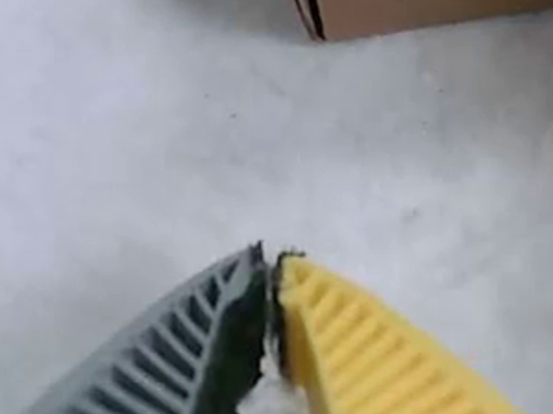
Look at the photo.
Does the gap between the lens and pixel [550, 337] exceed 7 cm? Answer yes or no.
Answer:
yes
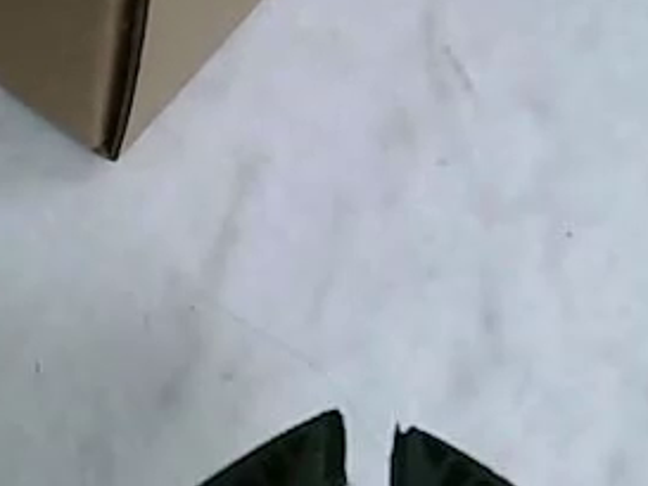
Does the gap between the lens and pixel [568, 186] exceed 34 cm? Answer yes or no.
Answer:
no
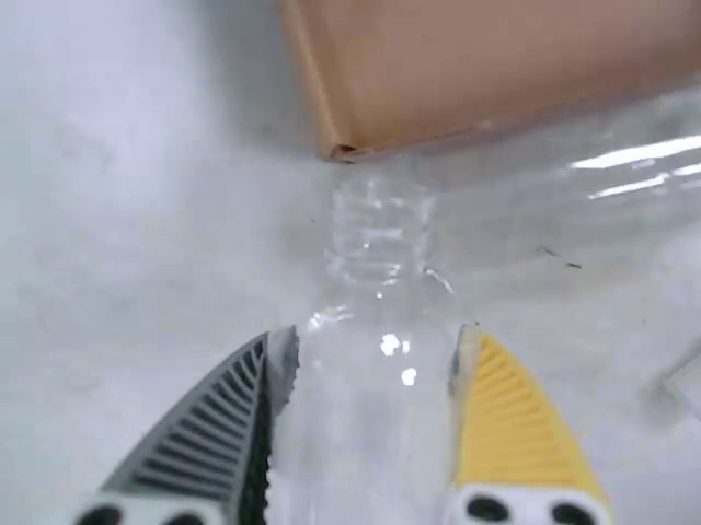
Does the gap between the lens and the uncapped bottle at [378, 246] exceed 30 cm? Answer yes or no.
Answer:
no
